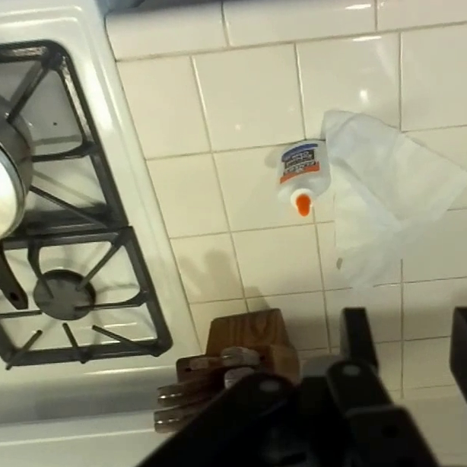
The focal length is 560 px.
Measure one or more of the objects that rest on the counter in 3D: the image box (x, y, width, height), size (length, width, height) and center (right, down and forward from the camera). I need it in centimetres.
- white glue bottle: [278, 140, 52, 77]; [5.6, 2.4, 12.7]; [7.8, -6.8, 61.5] cm

